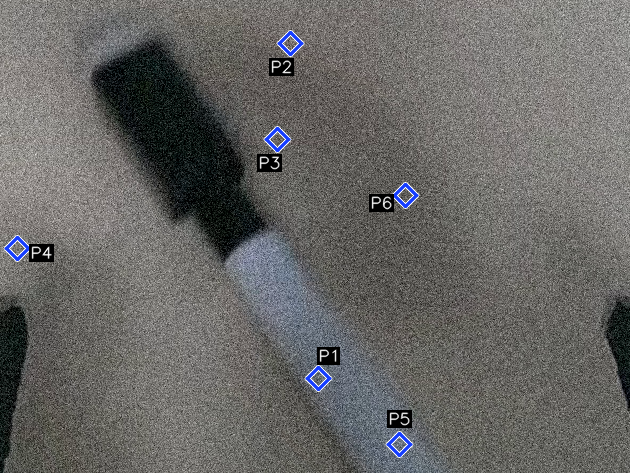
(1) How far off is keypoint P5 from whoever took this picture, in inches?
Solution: 4.4
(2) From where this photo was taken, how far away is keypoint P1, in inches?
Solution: 4.5
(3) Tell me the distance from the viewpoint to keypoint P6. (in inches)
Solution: 4.9
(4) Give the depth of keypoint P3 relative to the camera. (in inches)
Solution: 4.9
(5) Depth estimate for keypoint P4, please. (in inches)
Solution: 4.5
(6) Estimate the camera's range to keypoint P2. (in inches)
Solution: 5.2
